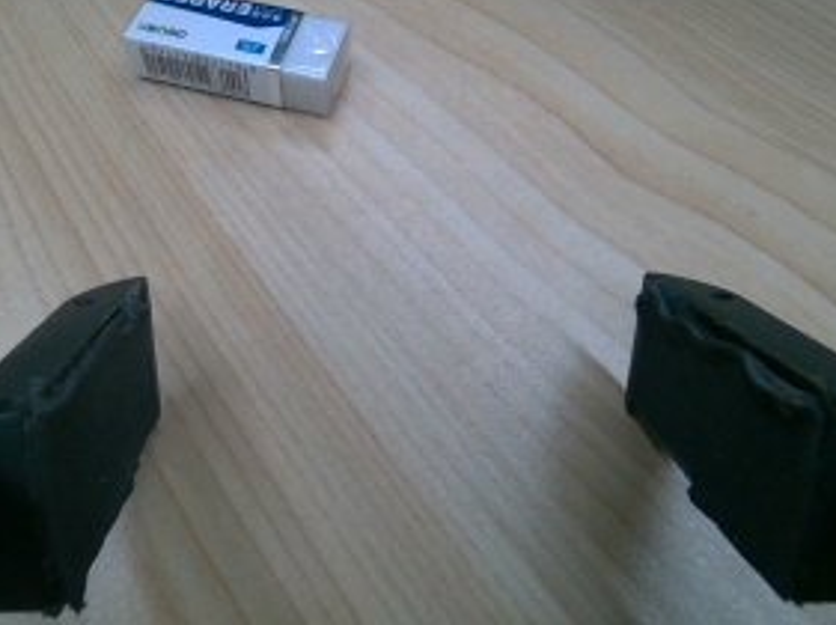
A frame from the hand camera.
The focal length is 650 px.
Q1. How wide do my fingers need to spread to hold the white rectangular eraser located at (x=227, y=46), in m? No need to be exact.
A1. 0.02 metres

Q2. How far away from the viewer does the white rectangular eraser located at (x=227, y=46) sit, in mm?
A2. 126 millimetres

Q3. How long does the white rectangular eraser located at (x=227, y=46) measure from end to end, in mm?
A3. 44 millimetres

